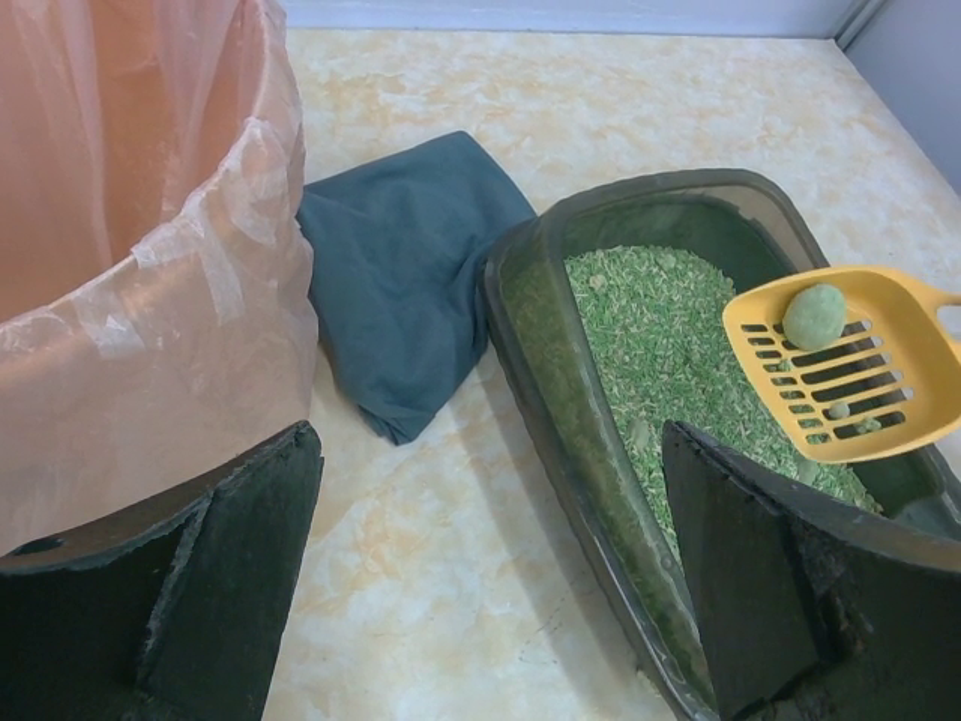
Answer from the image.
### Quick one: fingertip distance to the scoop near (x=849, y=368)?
approximately 261 millimeters

